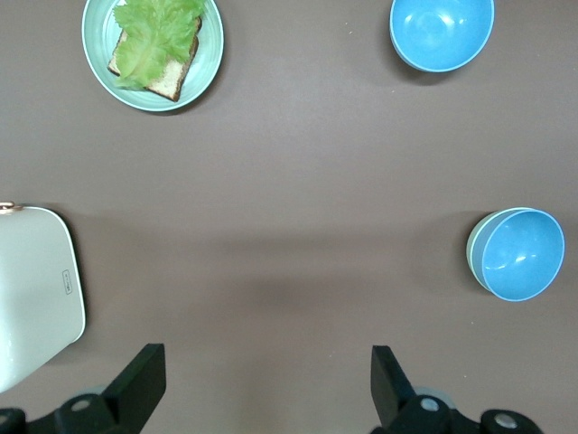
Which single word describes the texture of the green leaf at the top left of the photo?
Ruffled

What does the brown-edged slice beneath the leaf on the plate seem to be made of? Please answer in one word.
Bread

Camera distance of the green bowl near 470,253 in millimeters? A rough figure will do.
516 mm.

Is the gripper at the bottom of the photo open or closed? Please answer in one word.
Open

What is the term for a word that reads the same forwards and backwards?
Such a word is called a palindrome.

